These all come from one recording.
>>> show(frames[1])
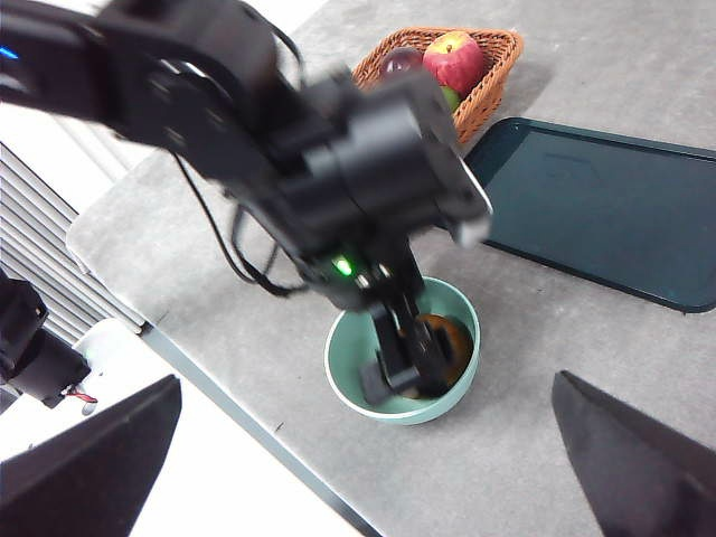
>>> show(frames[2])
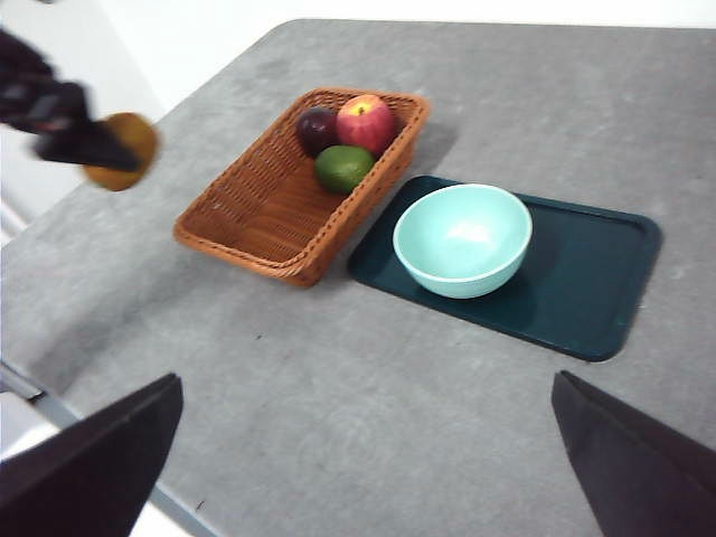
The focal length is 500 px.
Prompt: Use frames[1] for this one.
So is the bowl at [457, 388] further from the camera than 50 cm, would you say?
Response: No.

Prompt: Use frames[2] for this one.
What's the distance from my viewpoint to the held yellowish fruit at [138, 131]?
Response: Around 43.0 cm.

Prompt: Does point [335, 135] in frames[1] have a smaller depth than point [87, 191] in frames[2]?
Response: Yes.

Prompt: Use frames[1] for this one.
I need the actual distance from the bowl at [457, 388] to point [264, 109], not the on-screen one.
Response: Around 22.1 cm.

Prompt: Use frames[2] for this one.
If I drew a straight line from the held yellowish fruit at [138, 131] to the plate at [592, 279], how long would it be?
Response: Around 41.1 cm.

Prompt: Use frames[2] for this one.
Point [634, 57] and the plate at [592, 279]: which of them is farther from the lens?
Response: Point [634, 57].

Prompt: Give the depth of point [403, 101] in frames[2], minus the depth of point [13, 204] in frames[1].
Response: -71.7 cm.

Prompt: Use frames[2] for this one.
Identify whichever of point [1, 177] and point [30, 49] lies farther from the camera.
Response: Point [1, 177].

